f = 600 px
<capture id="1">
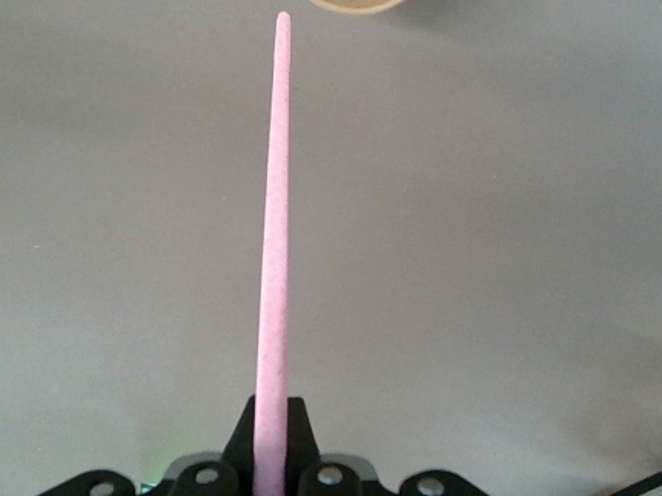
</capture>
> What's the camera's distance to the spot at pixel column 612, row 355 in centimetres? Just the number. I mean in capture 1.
55.8
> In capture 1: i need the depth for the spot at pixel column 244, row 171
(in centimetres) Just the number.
48.2
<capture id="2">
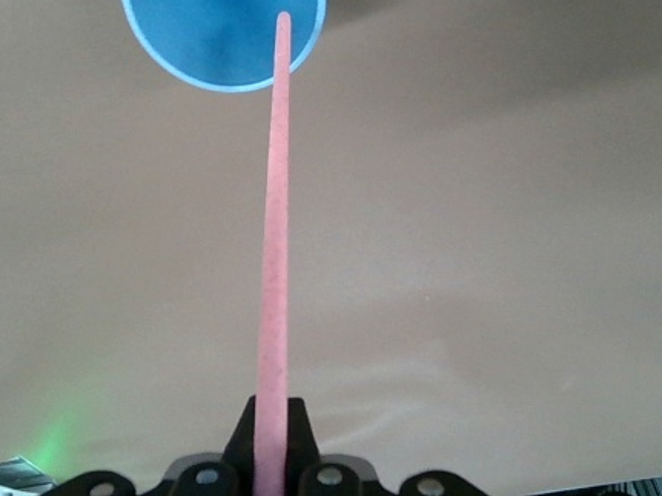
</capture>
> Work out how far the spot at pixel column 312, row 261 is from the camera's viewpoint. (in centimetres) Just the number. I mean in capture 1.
52.4
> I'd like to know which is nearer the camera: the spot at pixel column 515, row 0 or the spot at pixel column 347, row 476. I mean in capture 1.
spot at pixel column 347, row 476
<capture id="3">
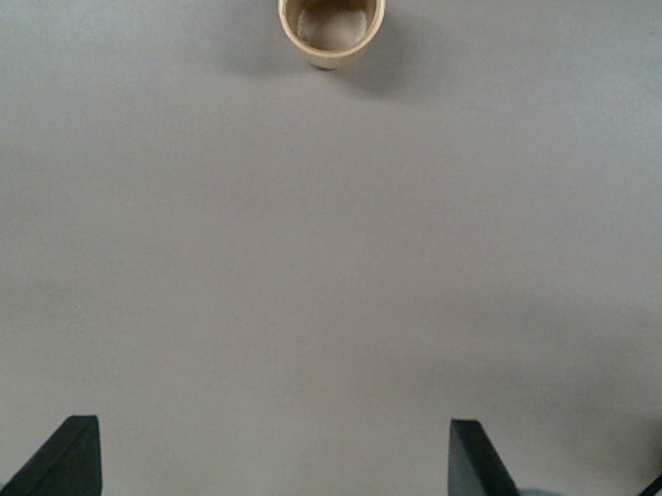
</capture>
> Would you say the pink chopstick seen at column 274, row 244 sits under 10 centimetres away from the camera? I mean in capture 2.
no
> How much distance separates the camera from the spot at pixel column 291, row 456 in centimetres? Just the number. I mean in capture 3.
67.4
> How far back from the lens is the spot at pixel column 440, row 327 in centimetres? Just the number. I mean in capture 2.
51.6
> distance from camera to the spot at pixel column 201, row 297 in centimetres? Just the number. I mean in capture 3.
63.3
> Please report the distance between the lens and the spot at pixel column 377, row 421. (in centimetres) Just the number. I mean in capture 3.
66.5
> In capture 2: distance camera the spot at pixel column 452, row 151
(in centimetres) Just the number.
39.2
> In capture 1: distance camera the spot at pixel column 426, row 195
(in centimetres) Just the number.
48.3
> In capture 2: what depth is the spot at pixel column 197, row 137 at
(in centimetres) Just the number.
38.4
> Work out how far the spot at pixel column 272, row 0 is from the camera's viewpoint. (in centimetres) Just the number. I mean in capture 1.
41.1
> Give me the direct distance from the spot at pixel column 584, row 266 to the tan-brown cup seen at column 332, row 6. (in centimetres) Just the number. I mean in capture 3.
37.1
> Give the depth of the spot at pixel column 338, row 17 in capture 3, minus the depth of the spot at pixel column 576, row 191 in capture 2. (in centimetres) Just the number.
14.5
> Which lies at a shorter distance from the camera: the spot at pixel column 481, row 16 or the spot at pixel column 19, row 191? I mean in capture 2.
spot at pixel column 481, row 16
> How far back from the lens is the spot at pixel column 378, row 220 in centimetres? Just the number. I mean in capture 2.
43.3
